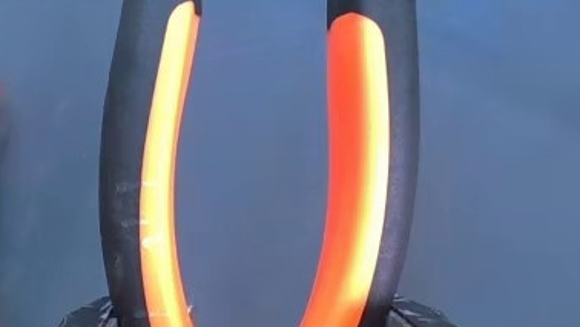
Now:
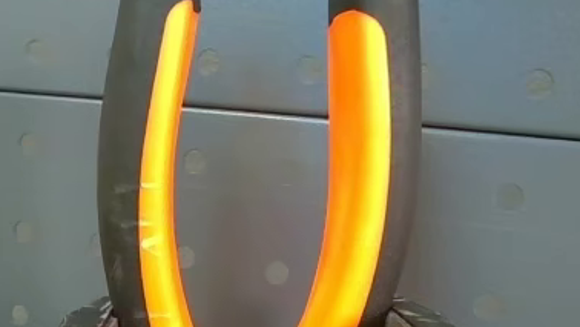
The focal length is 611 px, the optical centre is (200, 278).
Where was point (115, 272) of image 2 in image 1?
on the gripper
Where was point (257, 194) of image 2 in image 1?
[286, 64]
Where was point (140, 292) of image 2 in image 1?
moved
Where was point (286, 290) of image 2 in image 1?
[284, 148]
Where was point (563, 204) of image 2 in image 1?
[509, 142]
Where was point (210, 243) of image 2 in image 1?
[239, 93]
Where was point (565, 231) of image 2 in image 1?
[503, 163]
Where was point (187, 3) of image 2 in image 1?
moved
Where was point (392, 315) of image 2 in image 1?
on the gripper
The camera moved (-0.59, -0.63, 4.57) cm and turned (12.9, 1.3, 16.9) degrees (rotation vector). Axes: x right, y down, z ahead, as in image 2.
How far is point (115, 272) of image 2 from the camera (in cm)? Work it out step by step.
Match in image 1: it moves with the camera, so can't triangulate
Depth ≈ 11.8 cm
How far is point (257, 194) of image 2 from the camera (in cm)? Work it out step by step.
Match in image 1: (286, 64)
Lens distortion: small
Corrected for the turn = (286, 64) rotated by (-12.9, -1.3, -16.9) degrees = (225, 195)
Parallax in x = 225 - 257 = -32 px
Pixels from centre = 225 - 200 = 25 px
Depth = (focal length × move right - pixels from centre × move ahead) / parallax = (611 × (-0.59) - 25 × 4.57) / (-32) = (-360.49 - 114.25) / (-32) = -474.74 / (-32) = 14.8 cm
